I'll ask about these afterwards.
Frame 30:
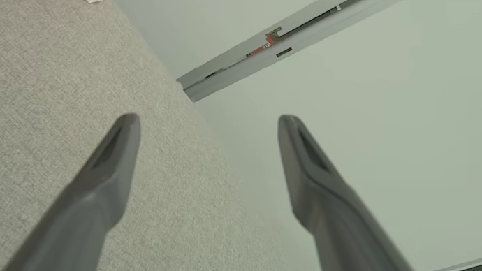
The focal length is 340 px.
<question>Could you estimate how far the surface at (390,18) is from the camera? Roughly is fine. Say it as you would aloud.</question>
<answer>twenty-eight inches</answer>
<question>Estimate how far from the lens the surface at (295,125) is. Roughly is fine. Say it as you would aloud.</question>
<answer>four inches</answer>
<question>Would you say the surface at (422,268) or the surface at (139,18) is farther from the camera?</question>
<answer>the surface at (422,268)</answer>
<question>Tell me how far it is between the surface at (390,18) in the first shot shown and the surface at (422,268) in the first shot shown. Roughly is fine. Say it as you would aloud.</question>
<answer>thirty-five inches</answer>
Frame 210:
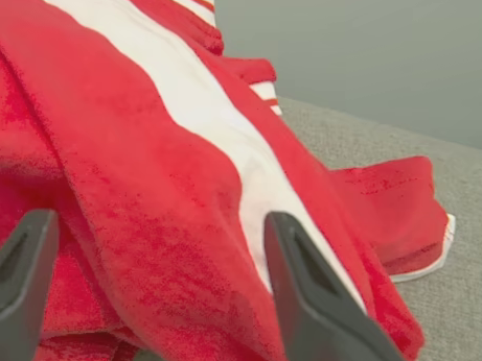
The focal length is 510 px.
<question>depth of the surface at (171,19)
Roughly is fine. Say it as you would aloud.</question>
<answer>nine inches</answer>
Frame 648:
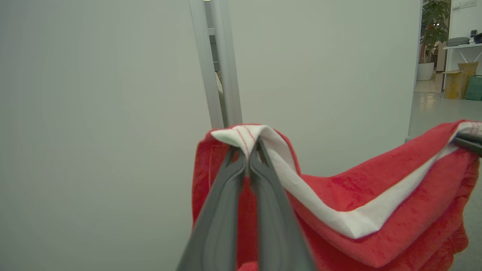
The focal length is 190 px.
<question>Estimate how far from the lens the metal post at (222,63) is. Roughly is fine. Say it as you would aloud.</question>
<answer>seventeen inches</answer>
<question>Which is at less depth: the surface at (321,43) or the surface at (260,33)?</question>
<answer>the surface at (260,33)</answer>
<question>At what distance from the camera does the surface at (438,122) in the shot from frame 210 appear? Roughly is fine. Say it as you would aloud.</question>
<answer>twenty-four inches</answer>
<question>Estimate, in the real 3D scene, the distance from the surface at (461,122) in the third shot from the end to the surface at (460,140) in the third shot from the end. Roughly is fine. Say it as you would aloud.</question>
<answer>two inches</answer>
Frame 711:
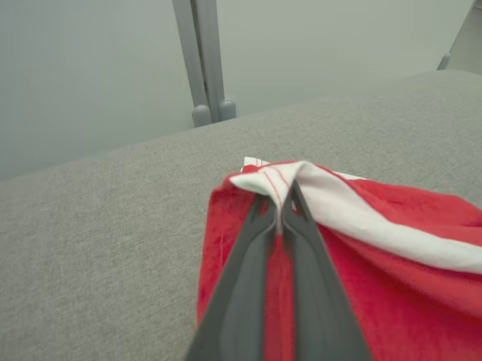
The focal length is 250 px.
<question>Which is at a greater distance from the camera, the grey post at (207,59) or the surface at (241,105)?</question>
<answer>the surface at (241,105)</answer>
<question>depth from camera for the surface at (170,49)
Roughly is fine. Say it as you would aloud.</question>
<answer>nineteen inches</answer>
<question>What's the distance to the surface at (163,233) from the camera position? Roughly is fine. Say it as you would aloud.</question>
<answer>eight inches</answer>
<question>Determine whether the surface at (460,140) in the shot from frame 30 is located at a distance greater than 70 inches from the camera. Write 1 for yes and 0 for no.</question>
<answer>0</answer>
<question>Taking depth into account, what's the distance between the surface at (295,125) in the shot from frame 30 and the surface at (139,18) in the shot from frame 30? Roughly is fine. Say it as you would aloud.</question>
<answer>twenty-six inches</answer>
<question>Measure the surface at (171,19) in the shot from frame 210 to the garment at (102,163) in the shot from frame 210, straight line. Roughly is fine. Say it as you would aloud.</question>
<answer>five inches</answer>
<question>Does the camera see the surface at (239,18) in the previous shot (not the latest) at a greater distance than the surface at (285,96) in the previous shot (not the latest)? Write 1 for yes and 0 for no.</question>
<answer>0</answer>
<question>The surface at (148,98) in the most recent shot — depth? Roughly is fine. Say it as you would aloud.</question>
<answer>twenty inches</answer>
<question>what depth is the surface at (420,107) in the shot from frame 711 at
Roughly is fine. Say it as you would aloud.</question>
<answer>twelve inches</answer>
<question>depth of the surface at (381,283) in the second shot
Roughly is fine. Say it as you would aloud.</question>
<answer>seven inches</answer>
